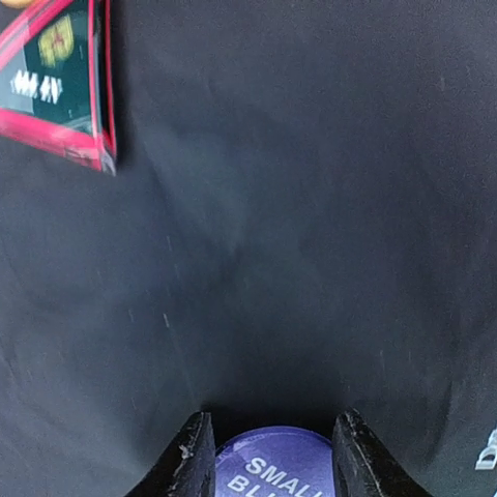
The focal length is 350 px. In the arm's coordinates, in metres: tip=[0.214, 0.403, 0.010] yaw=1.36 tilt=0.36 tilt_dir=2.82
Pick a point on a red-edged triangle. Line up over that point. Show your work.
Red-edged triangle: at (37, 88)
Spot straight below the gripper: (273, 426)
Offset right in the image ≈ -0.064 m
Offset up in the image ≈ 0.100 m
Image right, in the arm's axes = (cos(yaw), sin(yaw)) = (cos(1.36), sin(1.36)) = (0.209, 0.978)
Image up, in the arm's axes = (-sin(yaw), cos(yaw)) = (-0.978, 0.209)
Move = offset right × image right + offset up × image up = -0.064 × (0.209, 0.978) + 0.100 × (-0.978, 0.209) = (-0.111, -0.042) m
Goal = tip + move = (0.214, 0.403) + (-0.111, -0.042) = (0.103, 0.361) m
Distance to move = √((-0.111)² + (-0.042)²) = 0.119 m
Already lined up (within 0.02 m)? 0.119 ≥ 0.02, so no
